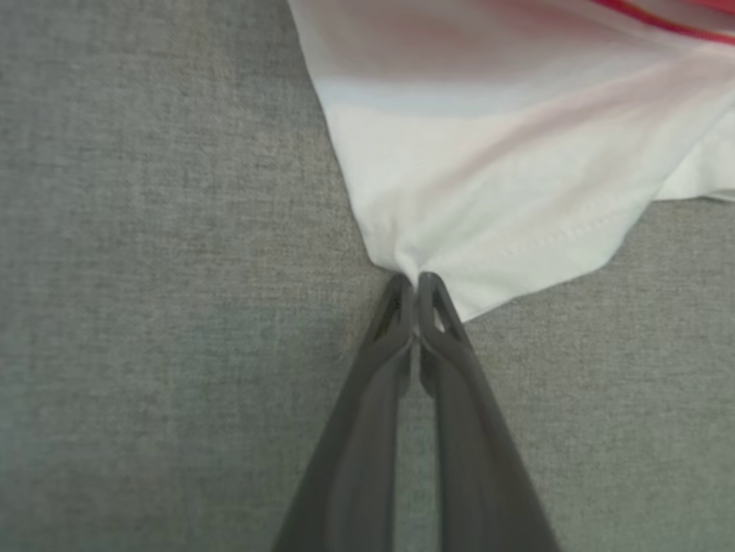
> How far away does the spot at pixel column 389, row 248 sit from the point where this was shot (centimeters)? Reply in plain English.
It's roughly 9.4 centimeters from the lens.
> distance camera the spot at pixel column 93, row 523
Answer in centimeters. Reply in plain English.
I'd estimate 9.1 centimeters.
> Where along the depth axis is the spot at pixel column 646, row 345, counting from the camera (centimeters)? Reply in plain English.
10.2 centimeters from the camera.
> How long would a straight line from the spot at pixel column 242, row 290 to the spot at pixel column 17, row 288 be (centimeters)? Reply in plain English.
It's about 4.9 centimeters.
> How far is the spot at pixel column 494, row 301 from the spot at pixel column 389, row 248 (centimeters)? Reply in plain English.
3.2 centimeters
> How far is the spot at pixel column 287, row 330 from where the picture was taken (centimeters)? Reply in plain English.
Estimated at 9.3 centimeters.
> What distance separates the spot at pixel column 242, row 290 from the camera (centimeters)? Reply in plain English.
It's about 9.2 centimeters away.
